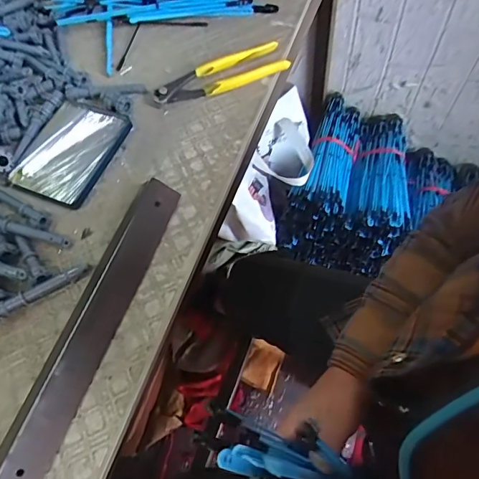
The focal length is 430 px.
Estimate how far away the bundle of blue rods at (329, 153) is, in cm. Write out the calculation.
Edge pixels: (339, 93), (313, 203)
Real size across the view ≈ 24.1 cm
Size in the image = √((339 - 313)² + (203 - 93)²) = 113 px
Distance = focal length × real size / size in the image = 430 × 24.1 / 113 = 91.7 cm
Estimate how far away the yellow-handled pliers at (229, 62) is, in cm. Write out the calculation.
Edge pixels: (161, 103), (286, 60)
Real size across the view ≈ 16.0 cm
Size in the image = √((286 - 161)² + (103 - 60)²) = 132 px
Distance = focal length × real size / size in the image = 430 × 16.0 / 132 = 52.1 cm
